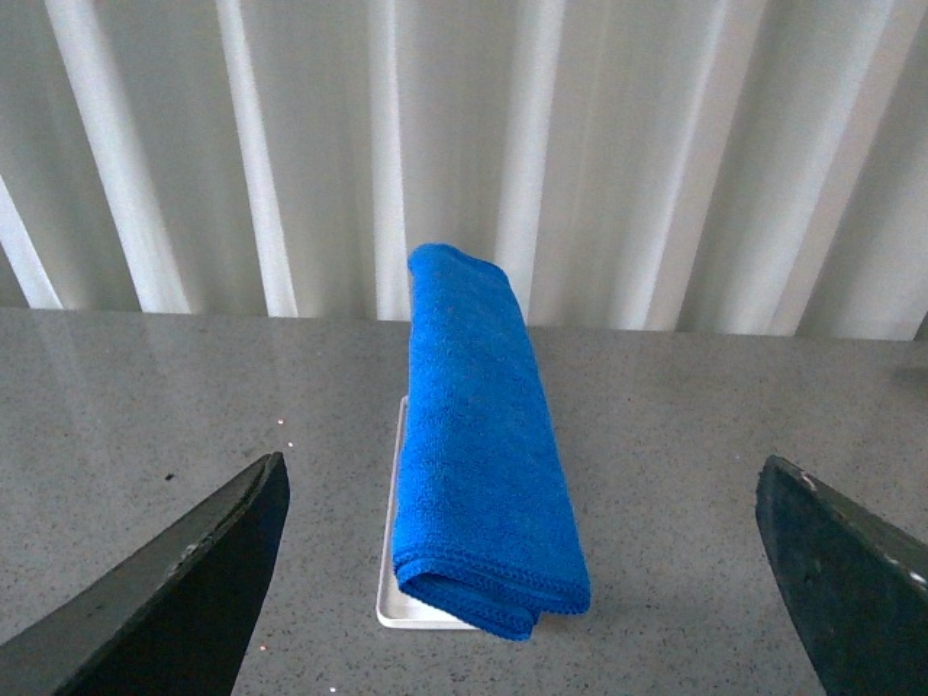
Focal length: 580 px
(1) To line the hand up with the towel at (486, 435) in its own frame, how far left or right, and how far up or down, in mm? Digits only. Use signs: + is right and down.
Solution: [5, 145]
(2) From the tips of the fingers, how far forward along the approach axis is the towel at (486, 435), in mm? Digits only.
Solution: 199
